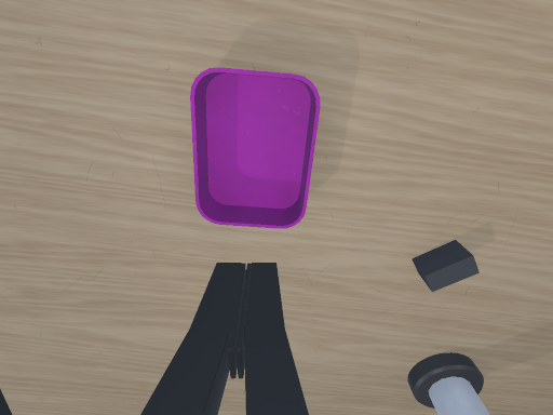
Is the tray at 253,146 or is point 348,235 the farther one from the camera? point 348,235
In this image, is the block at 445,265 over 20 inches away from the camera? no
Need depth of point 118,42 from the camera. [inches] 8.1
Guess how far point 61,109 is from the lens. [inches] 8.9
Need to know if point 442,4 is further from the camera than point 76,178. no
I'd like to know which is nearer the camera: point 306,29 or point 252,156. point 306,29
